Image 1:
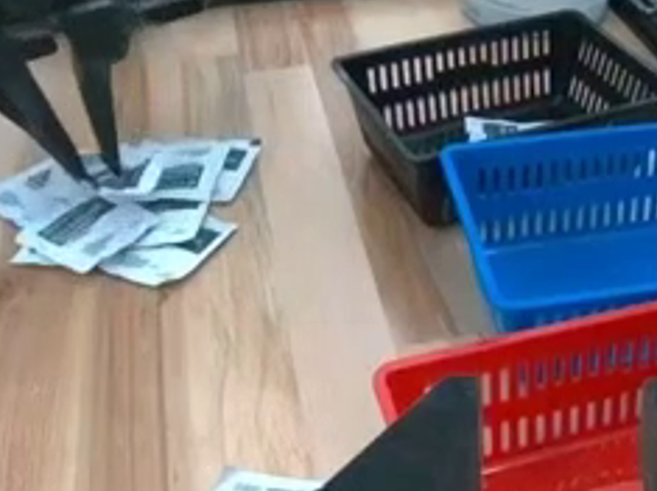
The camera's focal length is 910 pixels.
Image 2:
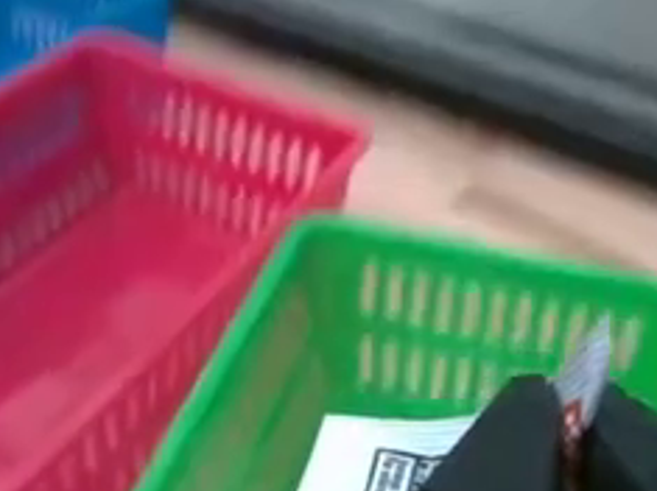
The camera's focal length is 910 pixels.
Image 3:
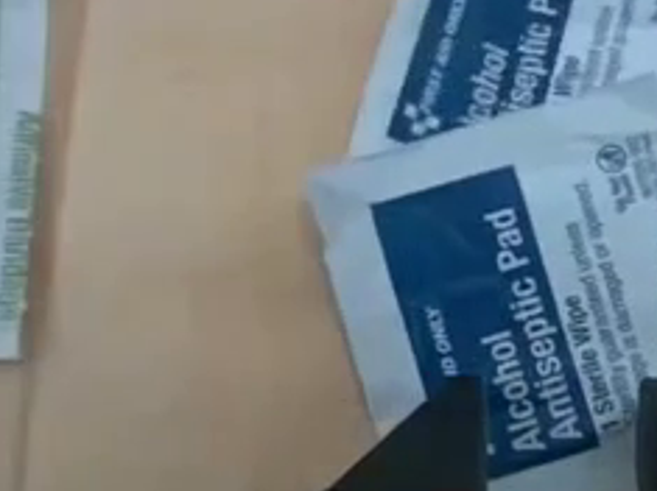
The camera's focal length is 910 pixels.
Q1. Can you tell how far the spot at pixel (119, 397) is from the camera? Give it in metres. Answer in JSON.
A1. {"result_m": 0.119}

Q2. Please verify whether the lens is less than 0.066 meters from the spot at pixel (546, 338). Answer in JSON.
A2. {"result": false}

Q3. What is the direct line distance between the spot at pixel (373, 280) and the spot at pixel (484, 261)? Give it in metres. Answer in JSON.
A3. {"result_m": 0.014}

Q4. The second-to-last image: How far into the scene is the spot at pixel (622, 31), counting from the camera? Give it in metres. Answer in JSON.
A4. {"result_m": 2.104}

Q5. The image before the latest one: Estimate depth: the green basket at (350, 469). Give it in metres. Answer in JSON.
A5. {"result_m": 0.237}

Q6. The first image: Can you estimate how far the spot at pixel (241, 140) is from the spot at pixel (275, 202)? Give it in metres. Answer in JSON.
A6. {"result_m": 0.064}

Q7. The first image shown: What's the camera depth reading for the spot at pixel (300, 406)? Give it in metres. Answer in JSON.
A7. {"result_m": 0.374}

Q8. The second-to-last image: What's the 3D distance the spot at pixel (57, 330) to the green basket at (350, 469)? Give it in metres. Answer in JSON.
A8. {"result_m": 0.110}

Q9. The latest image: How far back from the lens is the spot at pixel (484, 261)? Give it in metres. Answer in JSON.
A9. {"result_m": 0.113}

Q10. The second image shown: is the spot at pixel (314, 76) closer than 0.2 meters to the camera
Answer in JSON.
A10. {"result": false}

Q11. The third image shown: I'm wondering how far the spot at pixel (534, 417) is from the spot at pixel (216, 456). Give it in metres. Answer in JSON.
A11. {"result_m": 0.040}

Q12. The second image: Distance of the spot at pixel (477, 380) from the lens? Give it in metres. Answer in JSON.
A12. {"result_m": 0.249}

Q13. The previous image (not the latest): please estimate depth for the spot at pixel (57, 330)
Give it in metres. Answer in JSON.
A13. {"result_m": 0.295}

